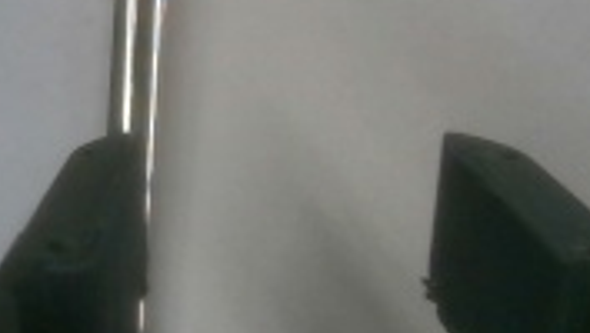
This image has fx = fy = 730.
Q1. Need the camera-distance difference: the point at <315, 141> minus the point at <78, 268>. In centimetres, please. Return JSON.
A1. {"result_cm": 8.2}

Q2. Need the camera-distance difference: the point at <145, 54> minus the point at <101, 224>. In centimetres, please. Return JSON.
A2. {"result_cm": 8.1}

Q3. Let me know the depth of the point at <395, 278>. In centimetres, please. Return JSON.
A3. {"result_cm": 14.3}

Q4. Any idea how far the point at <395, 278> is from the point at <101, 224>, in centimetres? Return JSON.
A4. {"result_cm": 7.6}

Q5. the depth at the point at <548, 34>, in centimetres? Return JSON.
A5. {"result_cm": 16.0}

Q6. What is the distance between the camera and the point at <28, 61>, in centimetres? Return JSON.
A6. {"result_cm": 16.2}

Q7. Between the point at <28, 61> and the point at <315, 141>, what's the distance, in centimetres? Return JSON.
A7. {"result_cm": 6.9}

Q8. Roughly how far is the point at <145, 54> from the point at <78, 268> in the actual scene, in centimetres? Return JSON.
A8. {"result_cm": 9.7}

